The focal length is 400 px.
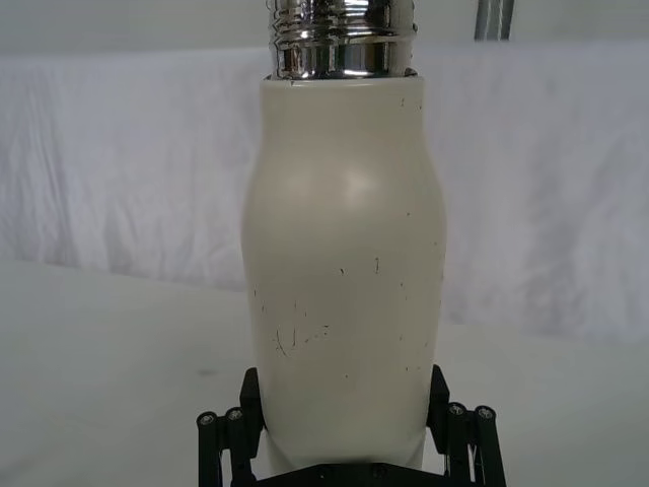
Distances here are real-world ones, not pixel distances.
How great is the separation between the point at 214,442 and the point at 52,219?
69.3cm

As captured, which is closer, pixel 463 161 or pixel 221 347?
pixel 221 347

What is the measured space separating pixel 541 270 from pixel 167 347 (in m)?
0.444

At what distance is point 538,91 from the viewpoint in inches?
16.78

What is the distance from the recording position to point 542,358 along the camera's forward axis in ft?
1.336

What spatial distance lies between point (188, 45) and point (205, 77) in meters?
0.188

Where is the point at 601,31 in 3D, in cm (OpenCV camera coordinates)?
(38.6, -30.7, 55.8)

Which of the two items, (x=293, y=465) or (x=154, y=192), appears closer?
(x=293, y=465)

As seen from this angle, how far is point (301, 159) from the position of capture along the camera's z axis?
108 millimetres

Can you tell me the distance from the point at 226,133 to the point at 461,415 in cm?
48.4

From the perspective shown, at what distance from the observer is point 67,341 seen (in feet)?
1.422

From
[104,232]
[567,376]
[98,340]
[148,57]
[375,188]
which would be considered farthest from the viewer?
[104,232]

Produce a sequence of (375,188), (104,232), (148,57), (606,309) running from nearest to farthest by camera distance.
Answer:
(375,188)
(606,309)
(148,57)
(104,232)

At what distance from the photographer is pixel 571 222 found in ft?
1.513

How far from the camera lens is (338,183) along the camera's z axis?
107 mm

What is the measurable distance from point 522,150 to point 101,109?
22.79 inches

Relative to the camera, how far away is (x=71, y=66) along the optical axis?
1.919 ft

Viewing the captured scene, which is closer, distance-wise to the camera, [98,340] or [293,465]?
[293,465]

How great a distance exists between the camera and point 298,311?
4.74 inches

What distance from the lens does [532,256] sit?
1.587ft

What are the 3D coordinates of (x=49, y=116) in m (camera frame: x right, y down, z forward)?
(-0.433, -0.208, 0.615)

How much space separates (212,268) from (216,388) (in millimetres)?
279

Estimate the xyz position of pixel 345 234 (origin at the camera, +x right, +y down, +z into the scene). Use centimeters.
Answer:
(0.5, -0.4, 10.8)
